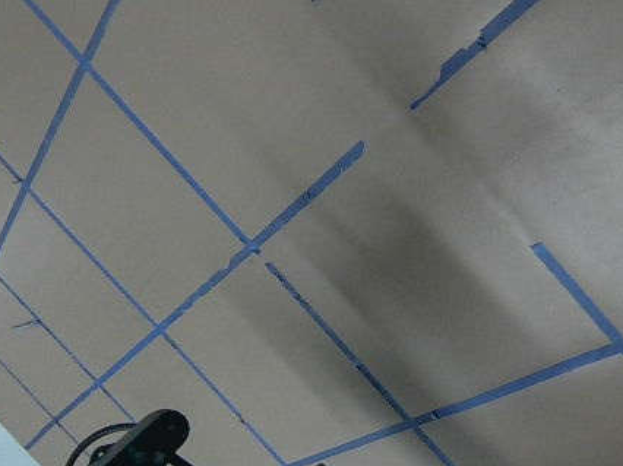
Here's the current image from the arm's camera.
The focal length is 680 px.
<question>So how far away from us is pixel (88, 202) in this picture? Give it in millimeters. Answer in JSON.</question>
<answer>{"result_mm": 774}</answer>
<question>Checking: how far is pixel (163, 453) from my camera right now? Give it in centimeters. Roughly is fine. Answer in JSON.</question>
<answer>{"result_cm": 38}</answer>
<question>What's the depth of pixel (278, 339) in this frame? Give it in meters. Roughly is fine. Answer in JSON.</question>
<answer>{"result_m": 0.72}</answer>
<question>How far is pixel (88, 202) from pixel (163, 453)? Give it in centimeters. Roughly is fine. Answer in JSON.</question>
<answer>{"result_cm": 46}</answer>
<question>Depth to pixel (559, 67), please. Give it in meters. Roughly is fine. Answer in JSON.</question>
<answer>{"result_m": 0.43}</answer>
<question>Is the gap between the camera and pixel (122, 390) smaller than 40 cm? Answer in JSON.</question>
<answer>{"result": false}</answer>
